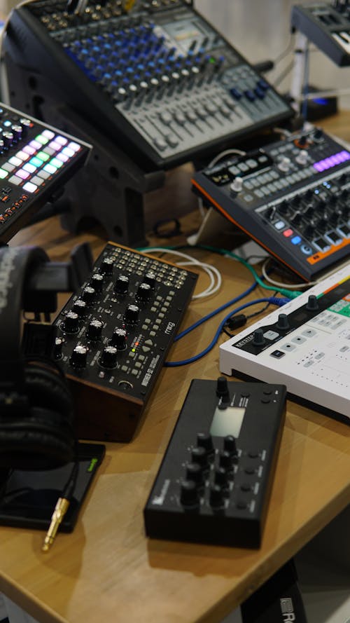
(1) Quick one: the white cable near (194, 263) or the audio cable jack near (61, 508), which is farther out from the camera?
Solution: The white cable
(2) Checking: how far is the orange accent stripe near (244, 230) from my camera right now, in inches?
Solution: 64.3 inches
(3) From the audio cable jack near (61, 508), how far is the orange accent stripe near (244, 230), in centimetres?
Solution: 55.1 centimetres
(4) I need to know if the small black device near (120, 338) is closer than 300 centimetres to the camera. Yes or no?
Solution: Yes
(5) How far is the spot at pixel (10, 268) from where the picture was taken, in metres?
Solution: 1.158 metres
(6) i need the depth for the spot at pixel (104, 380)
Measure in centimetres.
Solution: 133.9 centimetres
